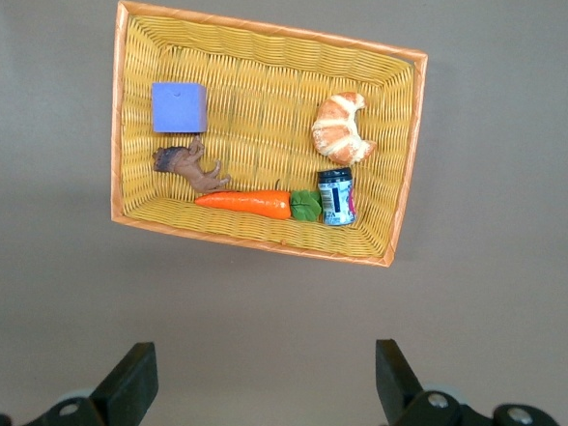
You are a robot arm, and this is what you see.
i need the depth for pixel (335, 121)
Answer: Pixel (335, 121) sits about 497 millimeters away.
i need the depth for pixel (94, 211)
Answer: Pixel (94, 211) sits about 574 millimeters away.
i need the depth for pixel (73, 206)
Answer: Pixel (73, 206) sits about 574 millimeters away.
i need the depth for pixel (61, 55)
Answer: Pixel (61, 55) sits about 532 millimeters away.
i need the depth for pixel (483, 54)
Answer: Pixel (483, 54) sits about 511 millimeters away.
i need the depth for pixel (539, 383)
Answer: Pixel (539, 383) sits about 606 millimeters away.
